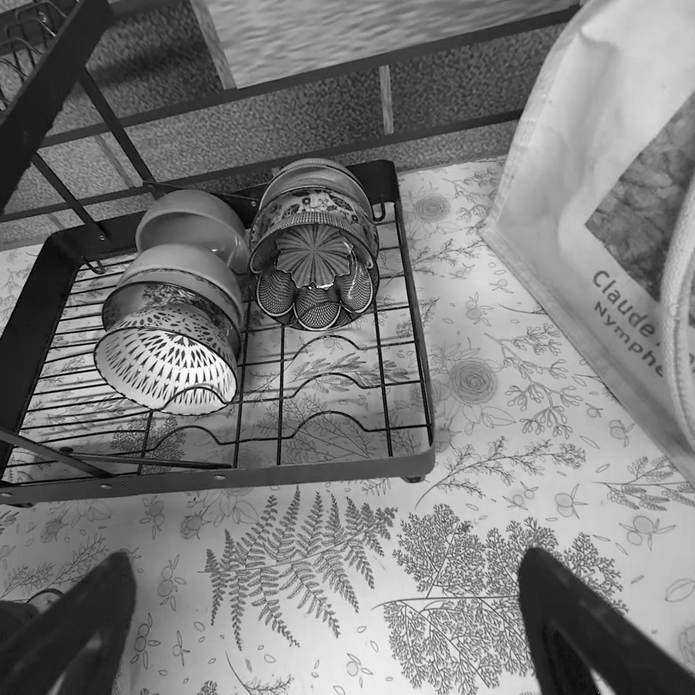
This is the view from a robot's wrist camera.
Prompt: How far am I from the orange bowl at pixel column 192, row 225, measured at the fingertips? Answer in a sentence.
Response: From the end effector fingertips to the orange bowl at pixel column 192, row 225 it is 14.0 in.

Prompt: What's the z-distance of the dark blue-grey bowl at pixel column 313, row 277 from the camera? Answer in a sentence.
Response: The picture puts the dark blue-grey bowl at pixel column 313, row 277 at a depth of 15.4 in.

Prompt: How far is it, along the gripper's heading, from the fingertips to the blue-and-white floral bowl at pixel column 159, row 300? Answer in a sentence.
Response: Measured along the approach axis, the fingertips are short of the blue-and-white floral bowl at pixel column 159, row 300 by 8.8 in.

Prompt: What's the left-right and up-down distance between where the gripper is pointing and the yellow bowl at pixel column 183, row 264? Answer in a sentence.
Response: In the wrist camera view, aligning the jaws with the yellow bowl at pixel column 183, row 264 takes a move of 4.7 in left and 0.1 in up.

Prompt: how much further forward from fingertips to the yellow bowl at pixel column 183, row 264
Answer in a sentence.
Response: Along the gripper's pointing direction, the yellow bowl at pixel column 183, row 264 lies ahead of the fingertips by 10.1 in.

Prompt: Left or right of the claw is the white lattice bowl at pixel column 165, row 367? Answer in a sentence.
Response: With respect to the fingers, the white lattice bowl at pixel column 165, row 367 is located on the left.

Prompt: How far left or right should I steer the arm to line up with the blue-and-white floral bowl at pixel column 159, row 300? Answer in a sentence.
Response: To line the gripper up with the blue-and-white floral bowl at pixel column 159, row 300, it needs to move 5.2 in left.

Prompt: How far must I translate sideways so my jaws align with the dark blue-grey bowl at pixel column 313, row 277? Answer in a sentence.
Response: The horizontal offset in the image from the tool tip to the dark blue-grey bowl at pixel column 313, row 277 is 0.5 in left.

